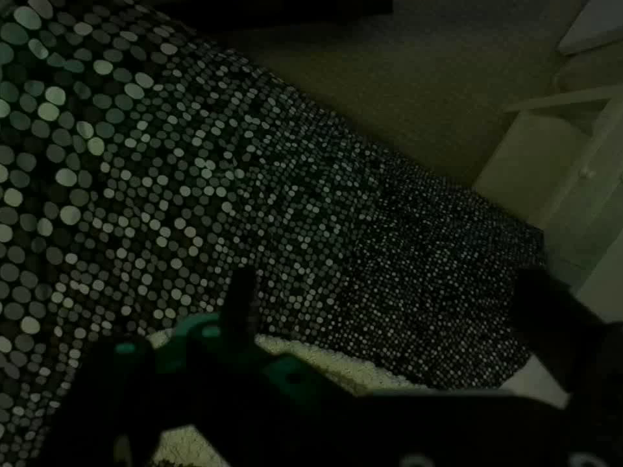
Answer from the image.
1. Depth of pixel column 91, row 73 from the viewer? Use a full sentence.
The photo places pixel column 91, row 73 at a depth of 21.4 inches.
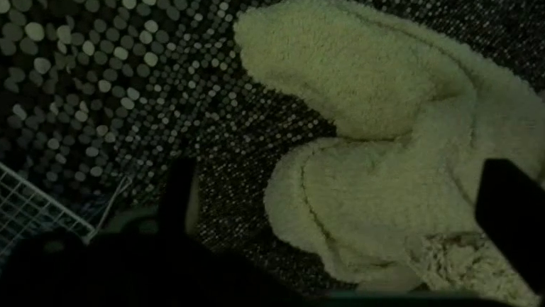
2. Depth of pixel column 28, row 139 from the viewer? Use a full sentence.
The photo places pixel column 28, row 139 at a depth of 35.9 inches.
